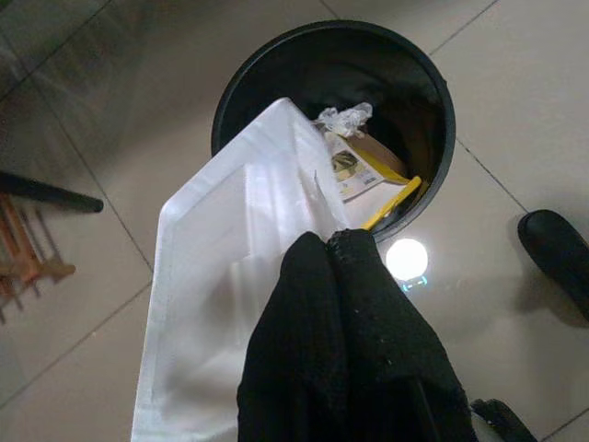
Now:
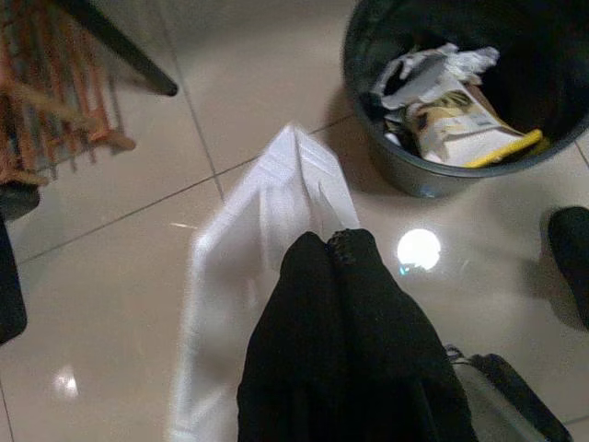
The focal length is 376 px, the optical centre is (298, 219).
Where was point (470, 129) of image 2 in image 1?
[359, 189]
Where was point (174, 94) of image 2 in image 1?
[100, 209]
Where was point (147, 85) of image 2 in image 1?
[73, 207]
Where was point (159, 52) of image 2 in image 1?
[78, 174]
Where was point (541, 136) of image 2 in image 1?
[420, 180]
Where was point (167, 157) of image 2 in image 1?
[107, 271]
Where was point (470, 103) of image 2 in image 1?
[355, 162]
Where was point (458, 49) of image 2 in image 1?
[338, 109]
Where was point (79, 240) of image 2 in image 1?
[41, 376]
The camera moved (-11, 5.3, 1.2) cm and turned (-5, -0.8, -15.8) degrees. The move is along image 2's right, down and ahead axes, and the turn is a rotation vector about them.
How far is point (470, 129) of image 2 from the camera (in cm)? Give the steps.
Same point in image 1: (359, 189)
Lens distortion: small
Without the rotation = (359, 189) rotated by (5, 0.8, 15.8) degrees = (375, 175)
Disparity in x = 375 - 470 = -95 px
Pixels from centre = 375 - 298 = 77 px
Depth = (focal length × move right - pixels from centre × move ahead) / disparity = (376 × (-11) - 77 × 1.2) / (-95) = (-4136 - 92.4) / (-95) = -4228.4 / (-95) = 44.5 cm
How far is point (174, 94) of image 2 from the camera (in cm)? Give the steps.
Same point in image 1: (100, 209)
Lens distortion: small
Without the rotation = (100, 209) rotated by (5, 0.8, 15.8) degrees = (119, 123)
Disparity in x = 119 - 174 = -55 px
Pixels from centre = 119 - 298 = -179 px
Depth = (focal length × move right - pixels from centre × move ahead) / disparity = (376 × (-11) - (-179) × 1.2) / (-55) = (-4136 - (-214.8)) / (-55) = -3921.2 / (-55) = 71.3 cm
